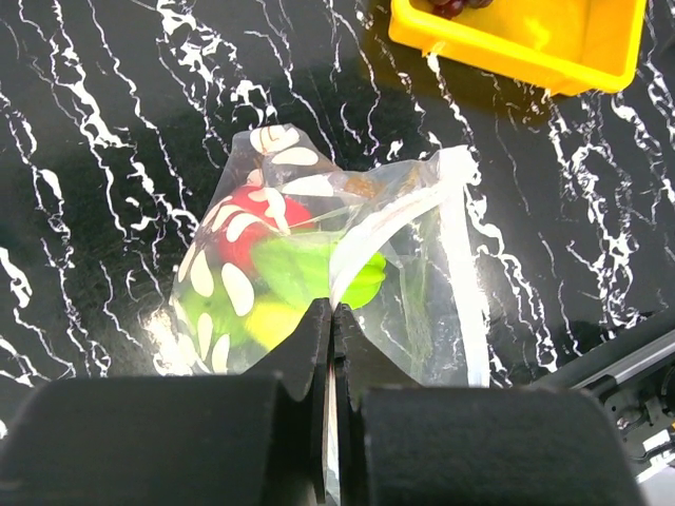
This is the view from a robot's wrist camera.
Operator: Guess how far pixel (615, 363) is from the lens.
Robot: roughly 0.469 metres
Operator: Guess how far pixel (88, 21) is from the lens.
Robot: roughly 0.345 metres
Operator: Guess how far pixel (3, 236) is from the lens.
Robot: roughly 0.333 metres
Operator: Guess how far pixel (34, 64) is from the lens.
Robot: roughly 0.336 metres
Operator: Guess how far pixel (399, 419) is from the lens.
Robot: roughly 0.033 metres
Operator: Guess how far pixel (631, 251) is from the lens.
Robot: roughly 0.469 metres
